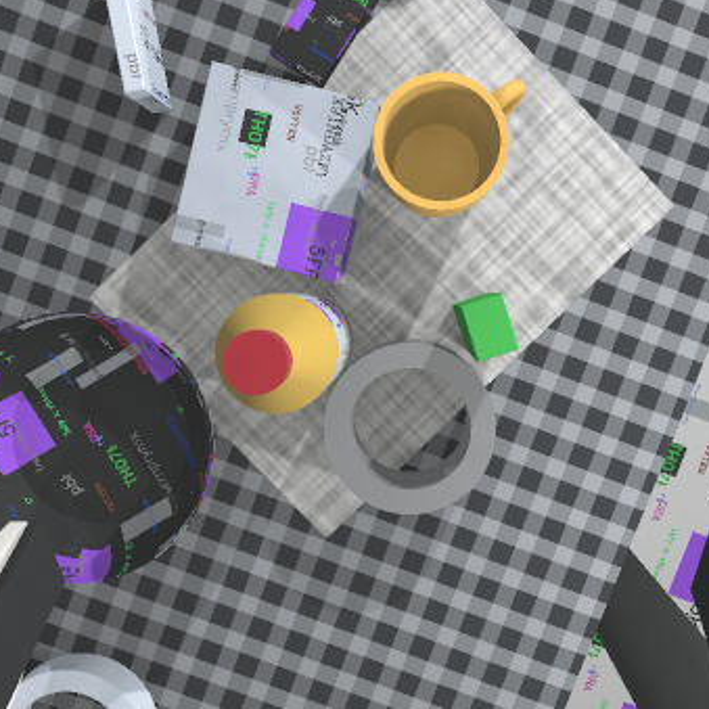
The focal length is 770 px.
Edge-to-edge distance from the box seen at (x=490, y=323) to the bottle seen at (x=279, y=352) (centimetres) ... 7 cm
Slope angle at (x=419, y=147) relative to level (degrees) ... 0 deg
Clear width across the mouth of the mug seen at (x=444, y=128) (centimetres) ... 7 cm
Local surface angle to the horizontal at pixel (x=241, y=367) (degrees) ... 0 deg
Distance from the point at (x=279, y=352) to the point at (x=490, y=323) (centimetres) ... 13 cm
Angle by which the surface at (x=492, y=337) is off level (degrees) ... 0 deg
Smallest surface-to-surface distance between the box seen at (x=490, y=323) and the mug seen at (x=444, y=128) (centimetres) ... 5 cm
